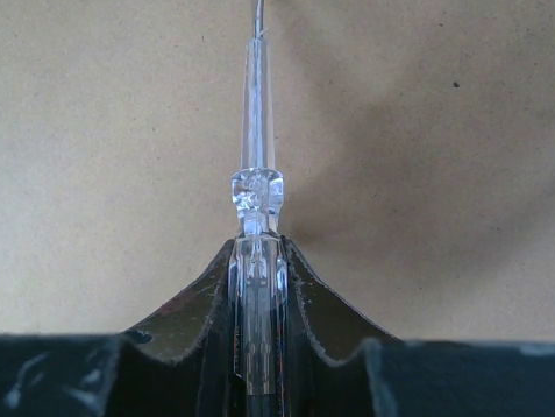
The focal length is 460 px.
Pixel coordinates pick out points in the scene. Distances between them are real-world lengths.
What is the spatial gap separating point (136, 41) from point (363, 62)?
7.5 centimetres

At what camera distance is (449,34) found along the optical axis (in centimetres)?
12.2

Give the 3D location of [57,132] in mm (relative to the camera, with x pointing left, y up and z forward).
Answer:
(84, 29, 171)

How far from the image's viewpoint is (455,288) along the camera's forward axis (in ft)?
0.496

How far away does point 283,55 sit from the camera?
137 mm

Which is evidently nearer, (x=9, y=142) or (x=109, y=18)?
(x=109, y=18)

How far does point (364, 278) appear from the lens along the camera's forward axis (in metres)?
0.159

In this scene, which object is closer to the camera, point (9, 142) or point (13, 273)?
point (9, 142)

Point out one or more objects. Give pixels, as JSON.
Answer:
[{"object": "flat-blade screwdriver", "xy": [256, 139]}]

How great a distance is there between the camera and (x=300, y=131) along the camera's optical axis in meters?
0.145

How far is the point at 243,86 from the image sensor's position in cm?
14.3

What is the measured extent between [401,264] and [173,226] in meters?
0.084

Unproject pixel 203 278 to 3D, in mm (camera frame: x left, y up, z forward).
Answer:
(18, -17, 112)

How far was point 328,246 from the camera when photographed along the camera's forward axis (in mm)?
158

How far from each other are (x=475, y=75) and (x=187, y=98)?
3.49 inches

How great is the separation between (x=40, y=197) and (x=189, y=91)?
8.4 centimetres

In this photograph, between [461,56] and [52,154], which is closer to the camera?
[461,56]

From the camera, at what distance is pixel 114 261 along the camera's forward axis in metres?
0.188
